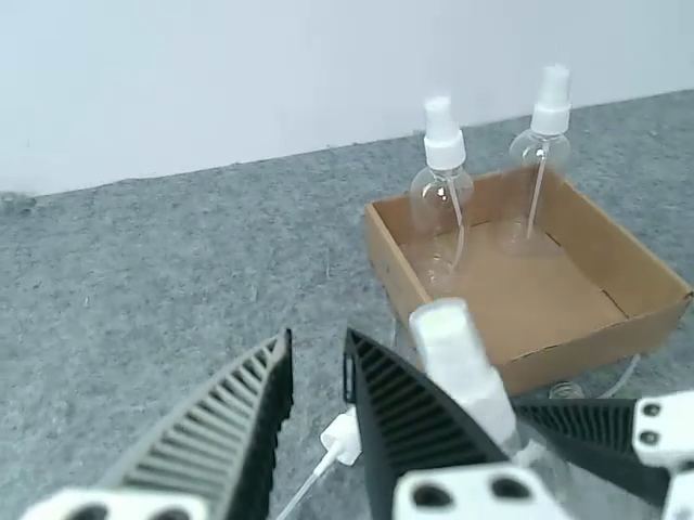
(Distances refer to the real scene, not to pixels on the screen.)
The direct distance between point (132, 459) and point (532, 224) works out to 37.5 cm.
The actual distance between point (92, 400) and point (627, 218) is close to 42.7 cm.
From the viewpoint of this photo, point (20, 230) is 43.8 cm away.
Point (396, 384) appears at a camera distance of 10.5 cm.
Point (132, 459) lies at roughly 8.2 cm from the camera.
The camera sees point (627, 218) at a depth of 41.2 cm.
